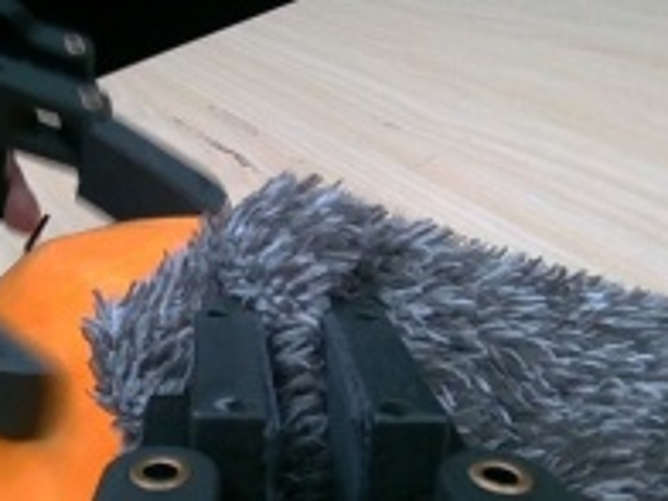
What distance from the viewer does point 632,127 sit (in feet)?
1.339

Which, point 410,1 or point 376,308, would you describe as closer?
point 376,308

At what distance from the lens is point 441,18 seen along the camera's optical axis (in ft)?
1.844

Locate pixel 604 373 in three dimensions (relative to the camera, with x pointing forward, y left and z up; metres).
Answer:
(0.122, -0.041, -0.019)

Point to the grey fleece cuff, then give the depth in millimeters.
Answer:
[550, 386], 119 millimeters

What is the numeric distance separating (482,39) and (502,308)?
42.9 centimetres

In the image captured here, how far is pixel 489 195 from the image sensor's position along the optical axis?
14.52 inches

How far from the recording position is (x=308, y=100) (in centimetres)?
47.6

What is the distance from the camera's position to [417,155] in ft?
1.336

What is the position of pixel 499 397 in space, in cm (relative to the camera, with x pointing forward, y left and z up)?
(11.7, -2.4, -2.2)

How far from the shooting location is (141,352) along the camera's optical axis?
0.335 ft

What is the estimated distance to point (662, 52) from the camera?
0.475 m

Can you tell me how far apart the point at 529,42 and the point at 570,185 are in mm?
175

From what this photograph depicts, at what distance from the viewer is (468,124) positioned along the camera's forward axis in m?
0.429

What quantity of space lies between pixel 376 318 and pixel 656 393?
50 millimetres

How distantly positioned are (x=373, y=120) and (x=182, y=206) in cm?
29.3

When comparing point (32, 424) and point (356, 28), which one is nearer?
point (32, 424)

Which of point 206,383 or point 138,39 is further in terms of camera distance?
point 138,39
